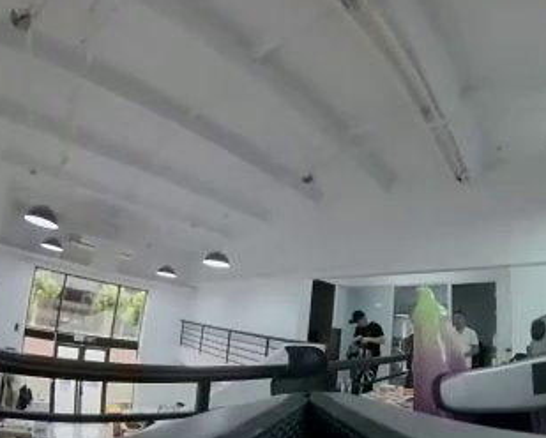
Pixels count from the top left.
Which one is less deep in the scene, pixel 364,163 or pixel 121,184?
pixel 364,163
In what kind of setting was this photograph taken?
It was taken inside a large, white-walled room with a high ceiling.
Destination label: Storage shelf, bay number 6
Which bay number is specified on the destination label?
The destination label specifies bay number 6.
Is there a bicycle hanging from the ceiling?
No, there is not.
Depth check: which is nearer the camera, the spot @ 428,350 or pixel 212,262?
the spot @ 428,350
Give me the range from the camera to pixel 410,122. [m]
approx. 2.51m
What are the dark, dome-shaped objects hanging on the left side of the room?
Pendant lamps
